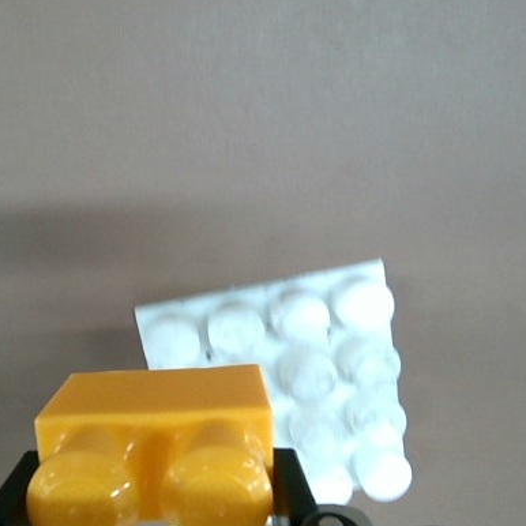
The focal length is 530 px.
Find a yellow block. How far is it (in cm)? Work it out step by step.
Position in the image: (171, 446)
Opposite edges: (40, 466), (272, 455)
Size in pixels = sqrt((272 - 40)^2 + (466 - 455)^2) = 232 px
Real size ≈ 5.7 cm
Depth = focal length * real size / size in pixels = 530 * 5.7 / 232 = 13.0 cm
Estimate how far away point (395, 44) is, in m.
0.244
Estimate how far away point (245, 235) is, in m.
0.263
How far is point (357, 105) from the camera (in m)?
0.250
